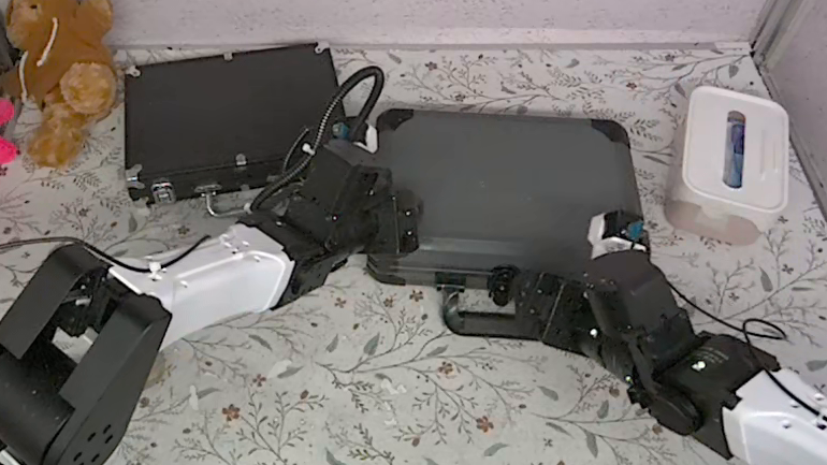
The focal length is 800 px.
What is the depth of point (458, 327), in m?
0.94
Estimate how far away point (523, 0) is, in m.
1.23
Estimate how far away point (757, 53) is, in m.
1.26
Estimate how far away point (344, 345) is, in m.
0.94
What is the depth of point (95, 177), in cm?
109.5
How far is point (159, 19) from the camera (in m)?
1.24
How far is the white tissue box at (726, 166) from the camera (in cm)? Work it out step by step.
Edge pixels: (726, 87), (726, 244)
Actual size ≈ 21.2 cm
Apparent size = 244 - 87 = 157 px
Depth = focal length × actual size / apparent size = 800 × 21.2 / 157 = 108.0 cm
